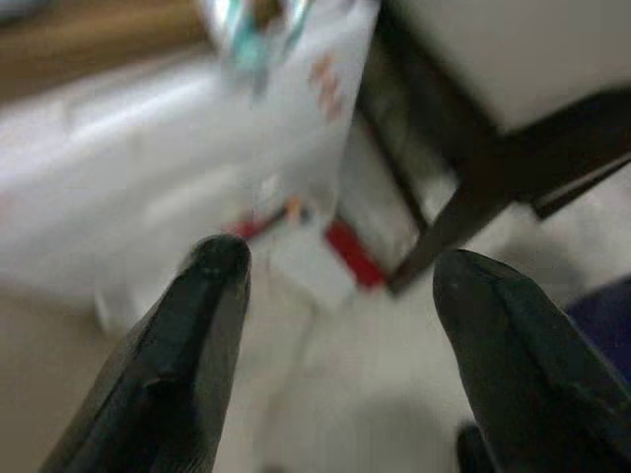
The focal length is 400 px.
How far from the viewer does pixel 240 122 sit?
0.379m

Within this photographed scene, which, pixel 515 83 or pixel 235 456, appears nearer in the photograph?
pixel 515 83

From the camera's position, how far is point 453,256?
0.100 m

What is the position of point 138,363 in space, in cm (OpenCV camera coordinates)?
(-2.7, 1.9, 6.0)

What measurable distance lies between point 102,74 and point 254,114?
14.3 cm

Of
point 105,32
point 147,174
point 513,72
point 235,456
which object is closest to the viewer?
point 105,32

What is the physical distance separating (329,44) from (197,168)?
0.580 feet

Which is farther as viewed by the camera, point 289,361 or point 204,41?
point 289,361

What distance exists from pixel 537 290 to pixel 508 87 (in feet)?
0.971

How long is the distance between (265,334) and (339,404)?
0.173 m

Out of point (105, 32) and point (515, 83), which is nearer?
point (105, 32)

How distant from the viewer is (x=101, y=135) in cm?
30.4

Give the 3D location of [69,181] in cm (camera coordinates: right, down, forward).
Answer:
(-20.1, -4.3, 32.3)

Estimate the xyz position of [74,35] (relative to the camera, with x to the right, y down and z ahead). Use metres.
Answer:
(-0.145, -0.118, 0.238)

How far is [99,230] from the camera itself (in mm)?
411

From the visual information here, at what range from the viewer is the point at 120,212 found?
405 millimetres

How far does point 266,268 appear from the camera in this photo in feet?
2.458

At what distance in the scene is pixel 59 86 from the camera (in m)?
0.257

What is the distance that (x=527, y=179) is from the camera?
342 millimetres

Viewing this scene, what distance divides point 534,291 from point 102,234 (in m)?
0.440

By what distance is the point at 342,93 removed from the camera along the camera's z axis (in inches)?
16.99

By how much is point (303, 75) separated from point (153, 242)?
0.287 meters

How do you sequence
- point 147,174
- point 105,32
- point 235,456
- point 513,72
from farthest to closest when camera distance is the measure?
point 235,456 > point 147,174 > point 513,72 > point 105,32
